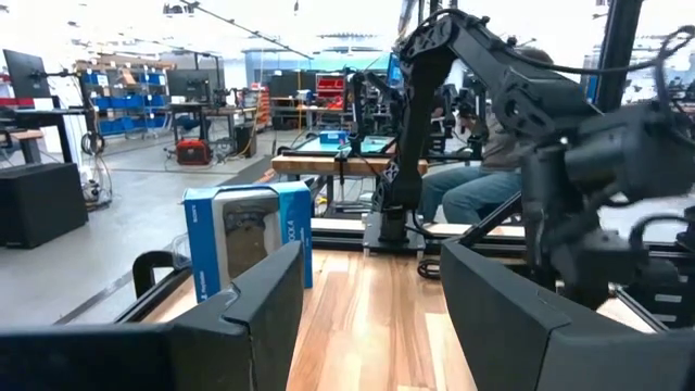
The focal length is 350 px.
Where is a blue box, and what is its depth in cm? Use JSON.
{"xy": [242, 213], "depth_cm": 52.3}
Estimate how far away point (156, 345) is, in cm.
3.7
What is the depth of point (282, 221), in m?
0.533
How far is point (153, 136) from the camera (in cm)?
534.5
